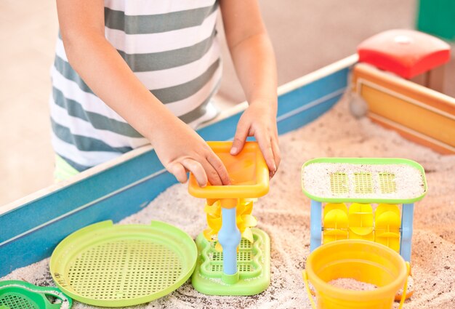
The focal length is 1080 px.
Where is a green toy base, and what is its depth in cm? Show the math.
Pixel: (245, 267)
Edge pixels: (191, 277), (270, 259)
Size in pixels = √((270 - 191)² + (277 - 259)²) = 81 px
Real size ≈ 13.2 cm
Depth = focal length × real size / size in pixels = 1080 × 13.2 / 81 = 176.0 cm
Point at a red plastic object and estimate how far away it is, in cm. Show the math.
Pixel: (404, 52)
Edge pixels: (357, 50), (449, 54)
Size in pixels = √((449 - 357)² + (54 - 50)²) = 92 px
Real size ≈ 19.2 cm
Depth = focal length × real size / size in pixels = 1080 × 19.2 / 92 = 225.4 cm
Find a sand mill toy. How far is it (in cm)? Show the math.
Pixel: (233, 227)
Edge pixels: (229, 294), (230, 142)
Size in pixels = √((230 - 229)² + (294 - 142)²) = 152 px
Real size ≈ 24.4 cm
Depth = focal length × real size / size in pixels = 1080 × 24.4 / 152 = 173.4 cm
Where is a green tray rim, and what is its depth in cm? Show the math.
Pixel: (365, 162)
Edge pixels: (302, 177), (425, 179)
Size in pixels = √((425 - 302)² + (179 - 177)²) = 123 px
Real size ≈ 20.1 cm
Depth = focal length × real size / size in pixels = 1080 × 20.1 / 123 = 176.5 cm
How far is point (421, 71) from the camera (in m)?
2.238
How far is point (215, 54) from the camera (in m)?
1.984
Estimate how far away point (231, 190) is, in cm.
160.8
